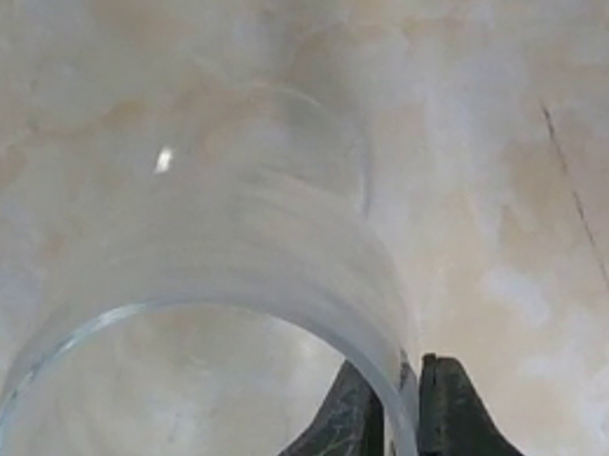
Based on this photo, what's the distance between point (x=413, y=213) and point (x=453, y=213), in meters? Answer in a sentence. It's about 0.013 meters.
the depth at point (x=453, y=213), in meters? Answer in a sentence. The depth is 0.298 meters.
What's the straight distance from point (x=303, y=118) over to point (x=24, y=307), in meters? Tell me briefly. Approximately 0.119 meters.
please estimate depth for point (x=24, y=307)
Answer in meters. Tell me briefly. Maybe 0.332 meters.
Tell me how far it is between point (x=179, y=129) and point (x=539, y=120). Answer in meters. Tell me briefly. approx 0.117 meters
So how far away from us is point (x=413, y=213) in this picture, in meters? Tell me briefly. Maybe 0.300 meters.
